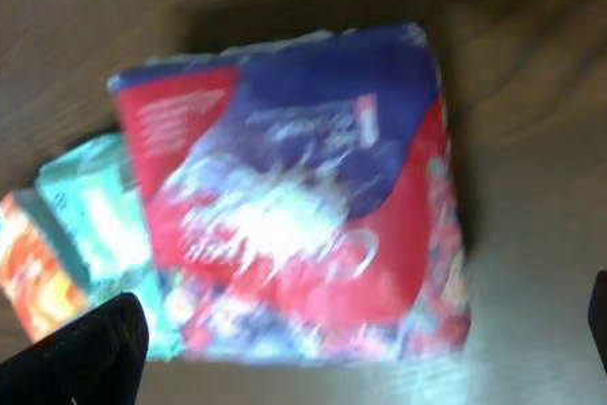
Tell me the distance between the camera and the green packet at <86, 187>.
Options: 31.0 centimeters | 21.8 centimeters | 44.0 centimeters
21.8 centimeters
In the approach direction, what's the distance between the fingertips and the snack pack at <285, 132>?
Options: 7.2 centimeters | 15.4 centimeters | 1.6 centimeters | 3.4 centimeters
7.2 centimeters
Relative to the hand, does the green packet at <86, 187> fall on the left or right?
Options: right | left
left
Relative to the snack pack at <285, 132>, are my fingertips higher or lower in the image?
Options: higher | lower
lower
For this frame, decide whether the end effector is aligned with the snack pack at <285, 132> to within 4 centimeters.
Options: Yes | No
Yes
